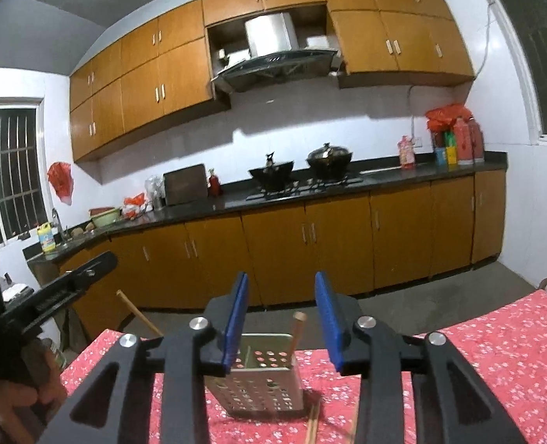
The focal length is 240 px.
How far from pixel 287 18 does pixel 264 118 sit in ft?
2.765

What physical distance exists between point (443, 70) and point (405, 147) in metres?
0.721

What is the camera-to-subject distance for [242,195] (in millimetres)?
1670

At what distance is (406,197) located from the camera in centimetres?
125.4

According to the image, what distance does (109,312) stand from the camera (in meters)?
1.416

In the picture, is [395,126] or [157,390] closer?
[157,390]

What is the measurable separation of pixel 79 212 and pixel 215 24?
2.062m

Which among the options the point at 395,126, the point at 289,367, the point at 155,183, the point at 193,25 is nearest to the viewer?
the point at 289,367

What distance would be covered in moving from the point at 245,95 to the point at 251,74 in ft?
1.191

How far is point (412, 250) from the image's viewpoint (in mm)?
1339

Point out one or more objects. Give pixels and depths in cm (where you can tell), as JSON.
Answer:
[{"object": "chopstick", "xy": [297, 334]}, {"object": "holder", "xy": [262, 382], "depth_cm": 24.7}]

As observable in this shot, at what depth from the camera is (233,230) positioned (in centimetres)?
143.0

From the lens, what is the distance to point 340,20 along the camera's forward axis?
1170mm

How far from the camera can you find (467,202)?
1.195 meters

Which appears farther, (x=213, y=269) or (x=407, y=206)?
(x=213, y=269)

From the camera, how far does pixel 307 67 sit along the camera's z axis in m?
1.416

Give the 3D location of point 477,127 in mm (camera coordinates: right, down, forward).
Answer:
(1555, -728, 1227)

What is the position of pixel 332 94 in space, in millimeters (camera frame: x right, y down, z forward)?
(456, -1004, 1663)
